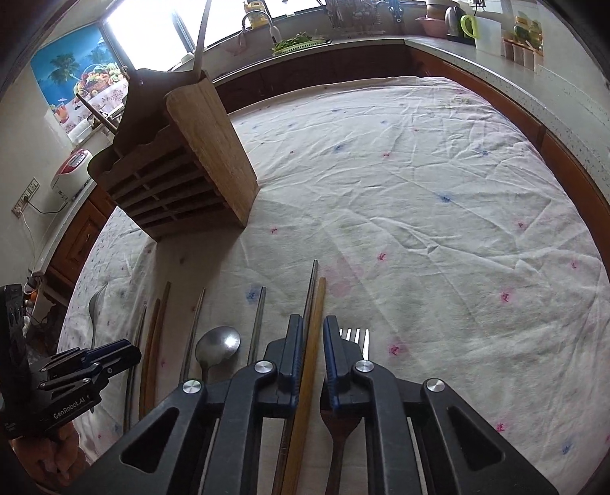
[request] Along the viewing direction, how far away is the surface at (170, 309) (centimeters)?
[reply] 18.3
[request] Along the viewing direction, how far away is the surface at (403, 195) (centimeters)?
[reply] 18.1
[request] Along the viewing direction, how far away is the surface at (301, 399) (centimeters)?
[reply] 11.9
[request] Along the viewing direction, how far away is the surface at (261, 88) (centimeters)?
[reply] 94.3
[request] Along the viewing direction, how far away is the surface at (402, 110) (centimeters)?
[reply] 26.7
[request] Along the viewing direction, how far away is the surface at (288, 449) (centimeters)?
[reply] 10.3
